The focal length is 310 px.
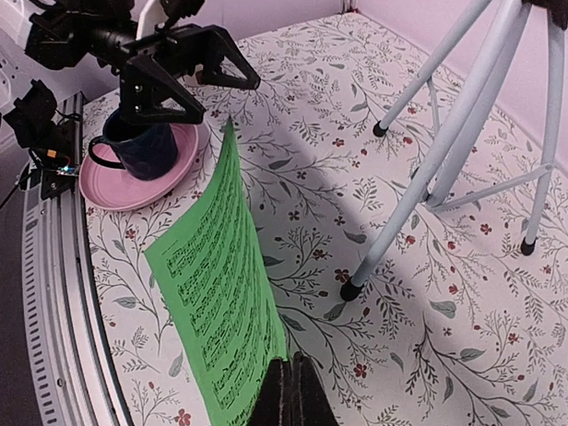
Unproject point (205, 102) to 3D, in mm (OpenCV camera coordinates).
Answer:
(-137, -191, 511)

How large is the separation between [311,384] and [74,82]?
78.7cm

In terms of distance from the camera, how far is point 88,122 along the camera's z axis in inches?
20.77

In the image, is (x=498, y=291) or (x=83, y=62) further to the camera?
(x=83, y=62)

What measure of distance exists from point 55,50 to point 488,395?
0.596 metres

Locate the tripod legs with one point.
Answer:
[452,146]

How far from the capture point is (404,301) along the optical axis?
31.1 cm

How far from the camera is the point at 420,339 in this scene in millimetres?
287

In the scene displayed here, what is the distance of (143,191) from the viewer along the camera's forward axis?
1.345 ft

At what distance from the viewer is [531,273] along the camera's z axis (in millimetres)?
306

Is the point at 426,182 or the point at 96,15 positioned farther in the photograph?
the point at 96,15

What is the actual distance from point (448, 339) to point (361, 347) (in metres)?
0.095

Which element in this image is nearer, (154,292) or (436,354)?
(436,354)

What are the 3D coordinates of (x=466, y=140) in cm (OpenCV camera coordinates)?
(16.2, -6.4, 24.3)

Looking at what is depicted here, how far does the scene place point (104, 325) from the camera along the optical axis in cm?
31.5

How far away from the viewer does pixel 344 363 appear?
0.283m

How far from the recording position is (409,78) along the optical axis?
1.694 ft

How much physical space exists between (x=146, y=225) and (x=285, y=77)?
1.153 ft
